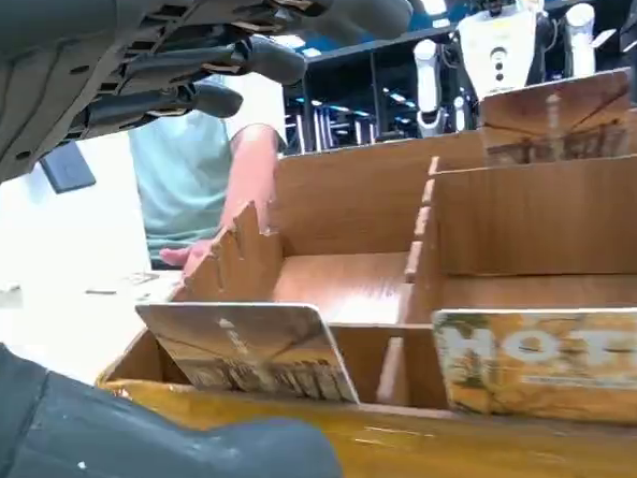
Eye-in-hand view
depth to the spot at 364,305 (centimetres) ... 23
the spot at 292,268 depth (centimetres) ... 27
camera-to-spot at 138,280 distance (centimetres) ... 62
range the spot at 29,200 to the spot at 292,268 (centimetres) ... 41
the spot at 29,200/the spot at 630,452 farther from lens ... spot at 29,200
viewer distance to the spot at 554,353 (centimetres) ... 9
